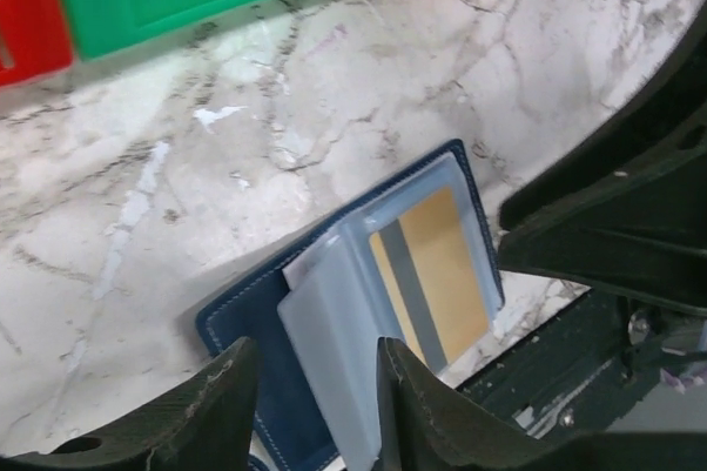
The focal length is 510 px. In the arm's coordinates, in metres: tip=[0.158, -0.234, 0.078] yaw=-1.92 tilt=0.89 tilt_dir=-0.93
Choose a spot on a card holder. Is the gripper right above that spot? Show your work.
Card holder: at (241, 314)
Going straight down, the gripper lands at: (235, 310)
Offset right in the picture ≈ 0.003 m
Offset up in the picture ≈ -0.002 m
Picture right, in the arm's axes = (cos(yaw), sin(yaw)) = (cos(-1.92), sin(-1.92)) = (-0.342, -0.940)
Picture up, in the arm's axes = (-sin(yaw), cos(yaw)) = (0.940, -0.342)
Move = offset right × picture right + offset up × picture up = 0.003 × (-0.342, -0.940) + (-0.002) × (0.940, -0.342) = (-0.003, -0.002) m
Goal = tip + move = (0.158, -0.234) + (-0.003, -0.002) = (0.155, -0.236) m
Length of the move = √((-0.003)² + (-0.002)²) = 0.004 m
Lined up (within 0.02 m)? 0.004 < 0.02, so yes
